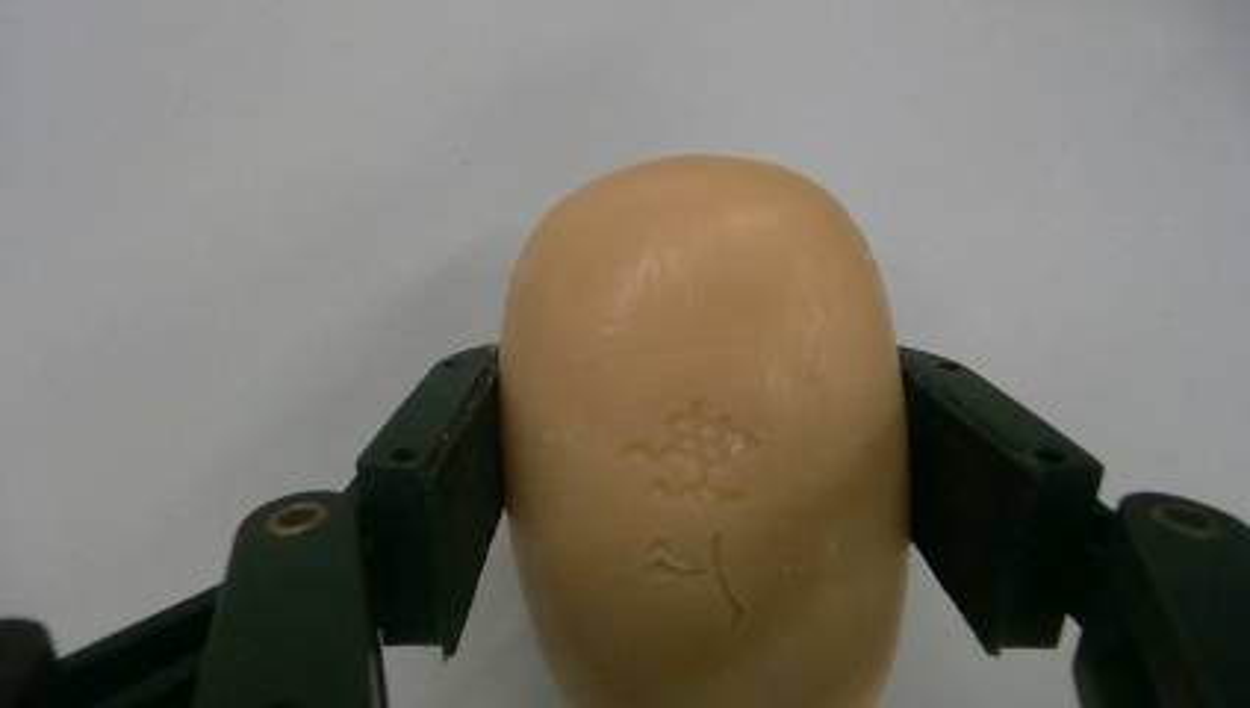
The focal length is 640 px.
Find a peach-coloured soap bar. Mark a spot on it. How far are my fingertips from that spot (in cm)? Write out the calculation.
Where the fingertips would meet: at (679, 396), depth: about 11.4 cm
Peach-coloured soap bar: at (706, 435), depth: about 7.6 cm
Ahead = object depth - fingertip depth = 7.6 - 11.4 = -3.8 cm
Right of the fingertips: about 0.0 cm
Down from the fingertips: about 0.2 cm
Straight-line distance = sqrt(ahead^2 + right^2 + down^2) = sqrt((-3.8)^2 + 0.0^2 + 0.2^2) = 3.8 cm
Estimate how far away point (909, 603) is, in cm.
12.6
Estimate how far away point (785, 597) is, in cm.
7.6
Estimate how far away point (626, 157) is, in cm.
16.2
